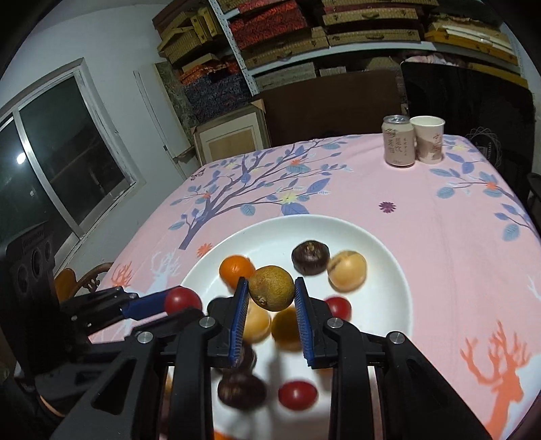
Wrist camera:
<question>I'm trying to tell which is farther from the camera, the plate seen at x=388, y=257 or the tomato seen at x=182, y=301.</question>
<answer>That's the plate.</answer>
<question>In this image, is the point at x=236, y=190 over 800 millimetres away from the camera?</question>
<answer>No</answer>
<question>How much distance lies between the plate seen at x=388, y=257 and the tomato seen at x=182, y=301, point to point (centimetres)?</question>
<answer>Looks like 18.6 centimetres.</answer>
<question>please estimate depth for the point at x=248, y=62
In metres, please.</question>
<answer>0.984 metres or so.</answer>
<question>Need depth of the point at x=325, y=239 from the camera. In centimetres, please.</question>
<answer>24.7 centimetres from the camera.</answer>
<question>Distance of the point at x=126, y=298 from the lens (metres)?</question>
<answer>The camera is 0.138 metres from the point at x=126, y=298.</answer>
